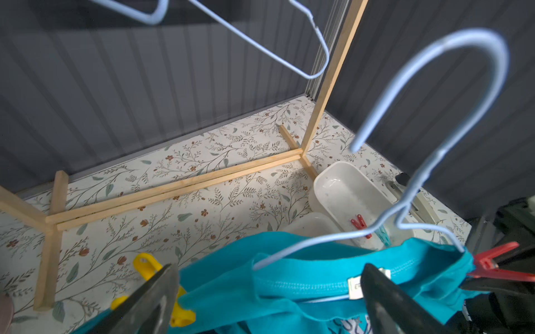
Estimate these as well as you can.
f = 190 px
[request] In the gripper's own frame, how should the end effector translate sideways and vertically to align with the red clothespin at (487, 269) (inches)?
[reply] 8.4 in to the right, 3.1 in down
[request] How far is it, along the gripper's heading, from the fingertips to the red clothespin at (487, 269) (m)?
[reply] 0.058 m
